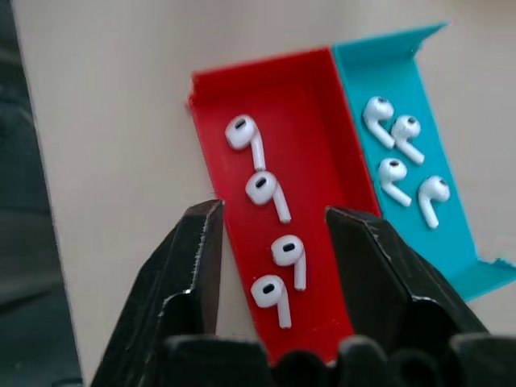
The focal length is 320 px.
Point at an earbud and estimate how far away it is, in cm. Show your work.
Pixel: (268, 289)
Edge pixels: (262, 276), (285, 327)
Size in pixels = sqrt((285 - 262)**2 + (327 - 276)**2) = 56 px
Physical size ~ 3.0 cm
Distance from the camera = focal length * physical size / size in pixels = 320 * 3.0 / 56 = 17.1 cm
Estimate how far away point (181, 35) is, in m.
0.18
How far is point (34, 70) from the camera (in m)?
0.17
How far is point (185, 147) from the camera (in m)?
0.18
